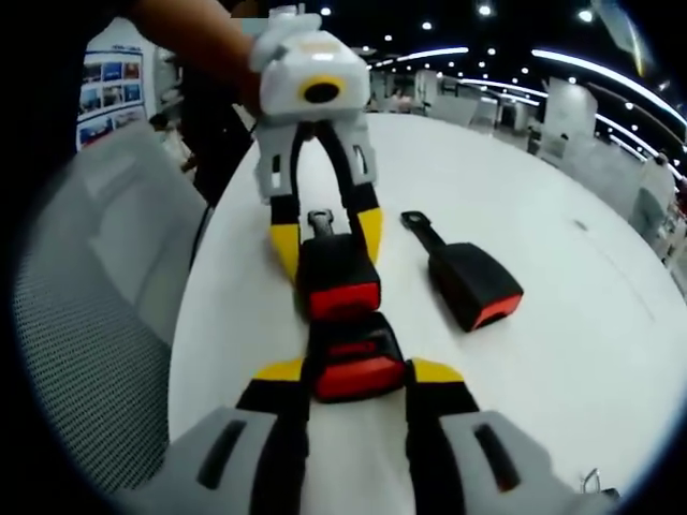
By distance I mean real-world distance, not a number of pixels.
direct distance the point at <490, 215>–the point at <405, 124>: 85.4 centimetres.
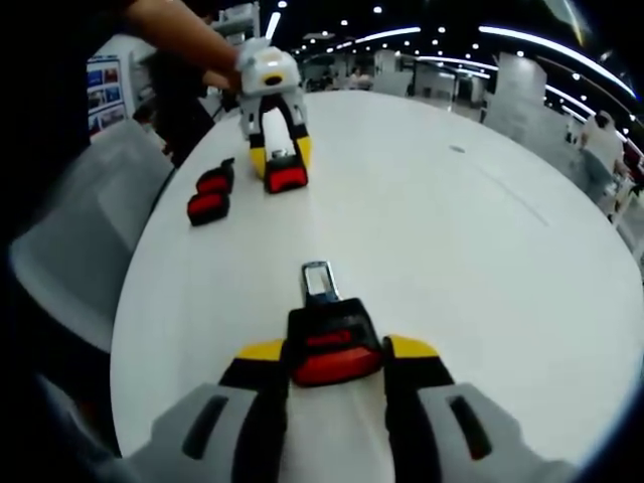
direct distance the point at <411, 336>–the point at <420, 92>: 622.9 centimetres.
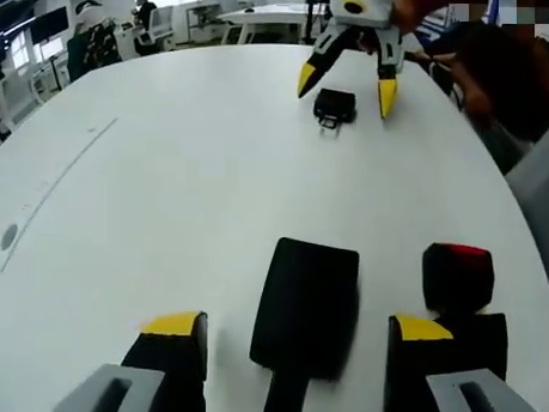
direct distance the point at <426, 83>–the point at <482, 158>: 26.2 centimetres.
